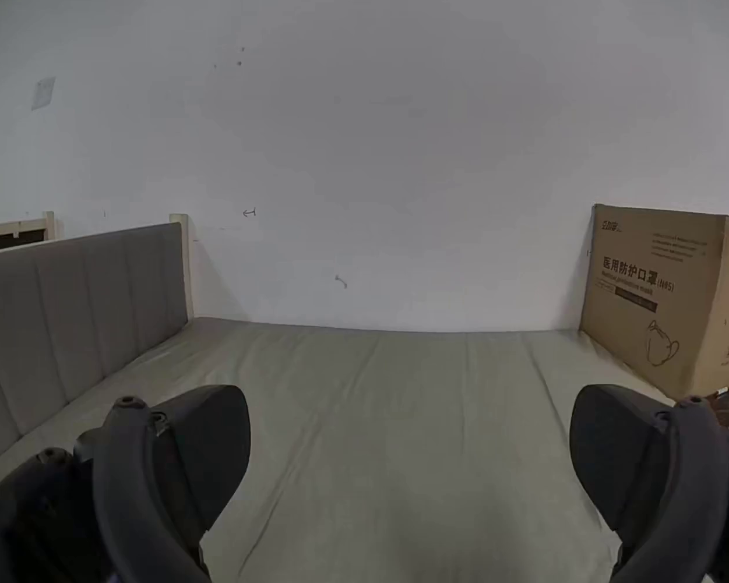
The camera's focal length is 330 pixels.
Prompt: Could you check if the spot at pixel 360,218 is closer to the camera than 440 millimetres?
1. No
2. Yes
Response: 1

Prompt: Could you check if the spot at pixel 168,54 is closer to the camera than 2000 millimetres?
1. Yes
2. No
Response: 1

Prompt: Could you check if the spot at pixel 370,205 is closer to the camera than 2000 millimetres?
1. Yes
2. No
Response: 1

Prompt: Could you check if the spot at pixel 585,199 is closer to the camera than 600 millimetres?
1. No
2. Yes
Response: 1

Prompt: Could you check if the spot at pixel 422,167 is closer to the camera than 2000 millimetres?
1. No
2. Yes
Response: 2

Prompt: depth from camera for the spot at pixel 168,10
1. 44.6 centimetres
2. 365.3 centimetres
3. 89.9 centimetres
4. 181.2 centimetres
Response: 3

